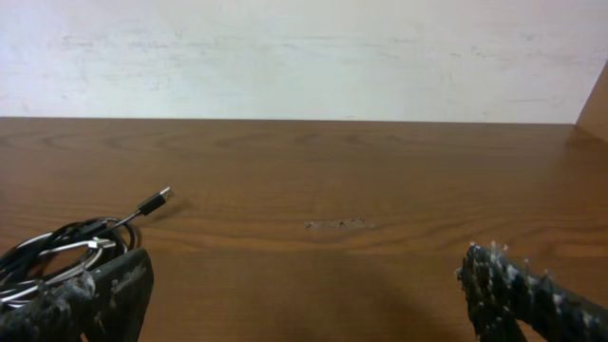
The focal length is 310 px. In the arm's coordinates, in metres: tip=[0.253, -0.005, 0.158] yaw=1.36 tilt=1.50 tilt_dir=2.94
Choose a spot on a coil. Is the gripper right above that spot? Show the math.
Coil: at (66, 256)
Spot straight below the gripper: below the image
Gap right in the image ≈ -0.244 m
Gap up in the image ≈ 0.161 m
Image right, in the arm's axes = (cos(yaw), sin(yaw)) = (cos(1.36), sin(1.36)) = (0.209, 0.978)
Image up, in the arm's axes = (-sin(yaw), cos(yaw)) = (-0.978, 0.209)
Move = gap right × image right + gap up × image up = -0.244 × (0.209, 0.978) + 0.161 × (-0.978, 0.209) = (-0.208, -0.205) m
Target = tip + move = (0.253, -0.005) + (-0.208, -0.205) = (0.045, -0.210) m
Distance to move = √((-0.208)² + (-0.205)²) = 0.292 m
Lined up (within 0.02 m)? 0.292 ≥ 0.02, so no
